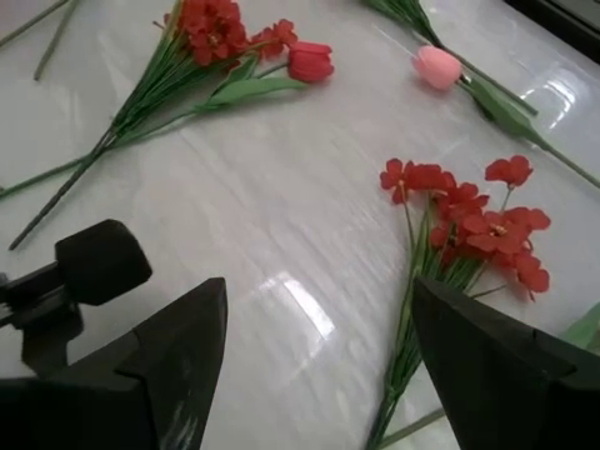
Q1. how far between the spot at pixel x=595, y=336 and the pink tulip @ x=436, y=66
A1. About 26.6cm.

Q2. the red clustered-blossom spray @ x=475, y=219 vs the pink tulip @ x=436, y=66, which is further away
A2. The pink tulip.

Q3. Please tell me the depth of the spot at pixel x=198, y=265 as seen from the camera.
A3. About 30.3cm.

